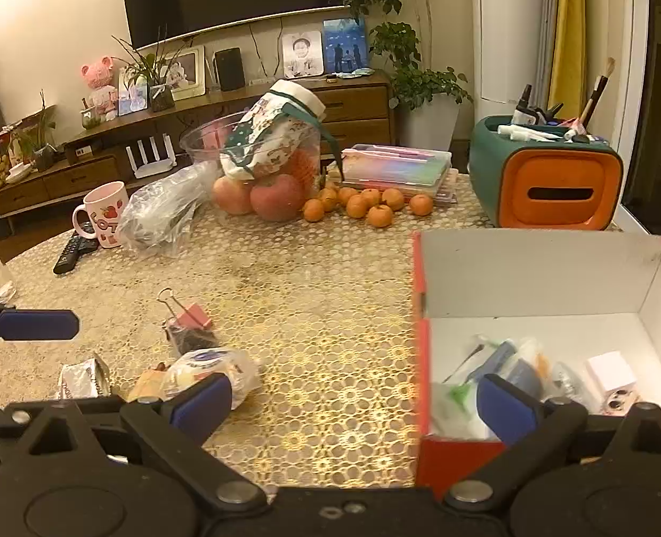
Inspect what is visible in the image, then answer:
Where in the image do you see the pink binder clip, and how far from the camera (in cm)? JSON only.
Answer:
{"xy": [189, 318], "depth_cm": 42.8}

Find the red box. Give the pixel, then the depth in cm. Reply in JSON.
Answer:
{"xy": [462, 459], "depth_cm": 19.5}

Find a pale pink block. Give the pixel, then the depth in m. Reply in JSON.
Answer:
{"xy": [611, 372], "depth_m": 0.298}

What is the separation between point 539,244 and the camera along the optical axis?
33.9cm

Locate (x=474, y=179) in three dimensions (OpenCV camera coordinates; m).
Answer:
(0.208, -0.131, 0.543)

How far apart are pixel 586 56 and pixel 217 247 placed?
1.527 meters

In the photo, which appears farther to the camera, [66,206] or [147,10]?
[66,206]

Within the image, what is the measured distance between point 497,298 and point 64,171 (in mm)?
2228

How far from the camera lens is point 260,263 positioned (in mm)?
534

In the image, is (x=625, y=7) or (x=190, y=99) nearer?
(x=625, y=7)

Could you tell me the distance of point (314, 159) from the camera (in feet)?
2.012

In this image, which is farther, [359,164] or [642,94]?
[642,94]

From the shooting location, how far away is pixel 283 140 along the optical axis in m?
0.569

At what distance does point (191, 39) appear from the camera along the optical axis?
5.666 ft

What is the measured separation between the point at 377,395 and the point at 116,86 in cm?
226.7

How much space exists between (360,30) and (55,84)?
1809mm

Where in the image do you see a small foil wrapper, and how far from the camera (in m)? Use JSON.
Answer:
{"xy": [81, 378], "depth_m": 0.342}

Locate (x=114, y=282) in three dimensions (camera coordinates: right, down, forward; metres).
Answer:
(-0.336, 0.018, 0.552)

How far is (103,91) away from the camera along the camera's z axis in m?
1.798

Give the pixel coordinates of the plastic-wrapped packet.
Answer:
(216, 366)

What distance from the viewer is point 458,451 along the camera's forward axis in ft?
0.622

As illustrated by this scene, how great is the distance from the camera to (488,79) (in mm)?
1470
